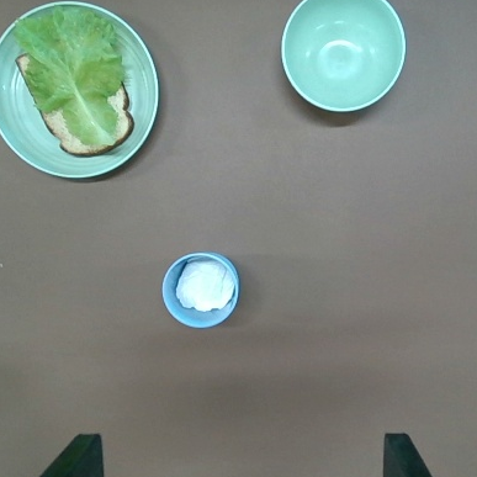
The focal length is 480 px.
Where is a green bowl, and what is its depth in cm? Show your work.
Pixel: (343, 37)
Edges: (298, 93), (387, 4)
Apparent size = sqrt((387 - 298)^2 + (93 - 4)^2) = 126 px
Real size ≈ 13.3 cm
Distance from the camera = focal length * real size / apparent size = 480 * 13.3 / 126 = 50.7 cm
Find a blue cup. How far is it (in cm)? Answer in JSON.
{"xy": [195, 319], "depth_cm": 55.0}
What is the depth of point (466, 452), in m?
0.621
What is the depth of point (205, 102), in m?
0.579
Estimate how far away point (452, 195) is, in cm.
58.8
